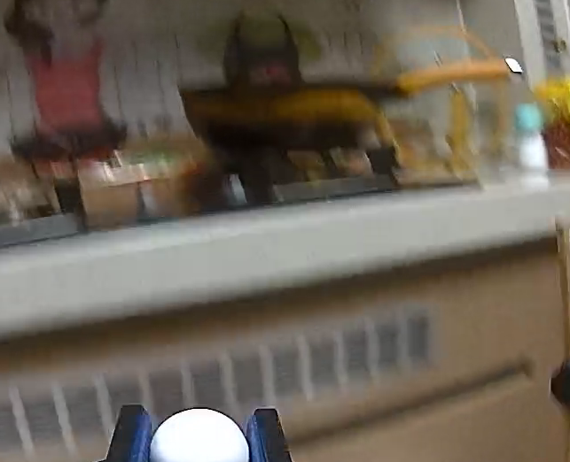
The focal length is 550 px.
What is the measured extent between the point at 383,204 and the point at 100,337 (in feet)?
0.912

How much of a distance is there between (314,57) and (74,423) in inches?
34.93

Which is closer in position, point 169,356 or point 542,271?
point 169,356

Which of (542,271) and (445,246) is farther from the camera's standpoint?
(542,271)

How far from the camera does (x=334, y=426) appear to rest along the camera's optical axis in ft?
1.742

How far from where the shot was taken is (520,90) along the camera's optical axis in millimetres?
1104

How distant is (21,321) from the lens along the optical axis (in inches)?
14.97

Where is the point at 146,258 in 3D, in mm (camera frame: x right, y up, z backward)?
(-107, -21, -414)

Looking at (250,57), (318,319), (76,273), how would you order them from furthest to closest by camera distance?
(250,57) → (318,319) → (76,273)

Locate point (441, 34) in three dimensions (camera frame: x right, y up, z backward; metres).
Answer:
(0.381, 0.466, -1.207)

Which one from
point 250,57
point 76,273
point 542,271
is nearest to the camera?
point 76,273

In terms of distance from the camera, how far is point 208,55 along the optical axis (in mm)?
1013

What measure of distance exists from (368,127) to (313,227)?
345 mm

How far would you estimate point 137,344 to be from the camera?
44.1 centimetres

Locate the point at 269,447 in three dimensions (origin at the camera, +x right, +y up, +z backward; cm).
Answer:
(-0.2, -4.3, -10.4)

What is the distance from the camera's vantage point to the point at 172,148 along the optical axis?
1.003 m

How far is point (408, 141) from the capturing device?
1.183 metres

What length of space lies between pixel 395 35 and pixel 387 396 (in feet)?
2.895

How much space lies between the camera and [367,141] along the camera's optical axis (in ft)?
2.580

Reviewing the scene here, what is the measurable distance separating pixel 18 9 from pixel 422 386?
0.914 m

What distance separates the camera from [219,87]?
0.690 metres

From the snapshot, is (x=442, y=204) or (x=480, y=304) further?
(x=480, y=304)

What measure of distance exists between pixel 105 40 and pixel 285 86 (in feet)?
1.514
